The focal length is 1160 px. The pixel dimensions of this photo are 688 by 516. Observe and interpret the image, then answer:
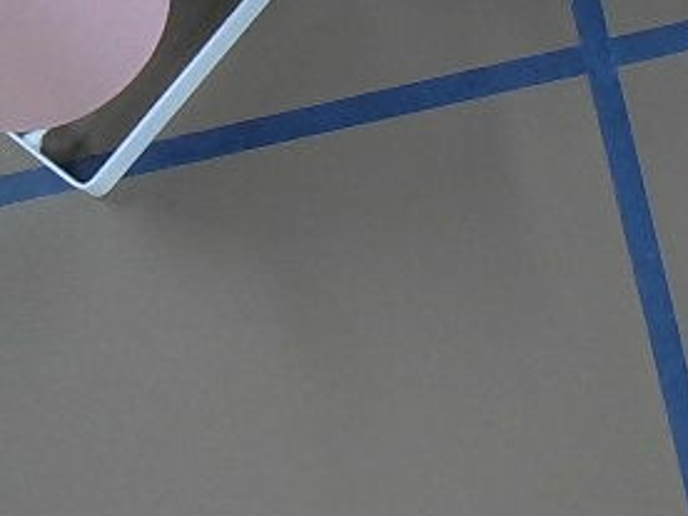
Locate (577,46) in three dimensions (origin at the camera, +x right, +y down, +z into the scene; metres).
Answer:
(0.077, -0.070, 0.384)

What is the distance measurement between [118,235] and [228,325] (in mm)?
48

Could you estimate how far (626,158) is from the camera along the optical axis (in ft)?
1.235

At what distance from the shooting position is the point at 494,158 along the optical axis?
0.383 metres

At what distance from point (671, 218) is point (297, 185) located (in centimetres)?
12.4

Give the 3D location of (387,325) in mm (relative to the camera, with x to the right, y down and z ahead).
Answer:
(14, 22, 380)

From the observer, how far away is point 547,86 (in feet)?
1.258

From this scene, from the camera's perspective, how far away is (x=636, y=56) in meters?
0.380

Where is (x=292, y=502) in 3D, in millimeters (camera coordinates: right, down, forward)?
(-17, 79, 377)

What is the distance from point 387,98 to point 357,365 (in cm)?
8.9

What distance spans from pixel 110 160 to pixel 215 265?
0.047m

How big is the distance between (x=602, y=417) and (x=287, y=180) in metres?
0.129

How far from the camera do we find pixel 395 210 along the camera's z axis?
0.385 m

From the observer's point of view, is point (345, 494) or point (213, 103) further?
point (213, 103)

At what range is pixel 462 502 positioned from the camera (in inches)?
14.52

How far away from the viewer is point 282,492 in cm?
37.8

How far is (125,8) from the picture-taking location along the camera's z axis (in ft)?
1.044

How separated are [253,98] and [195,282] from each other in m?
0.064

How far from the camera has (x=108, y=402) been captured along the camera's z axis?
1.279 feet
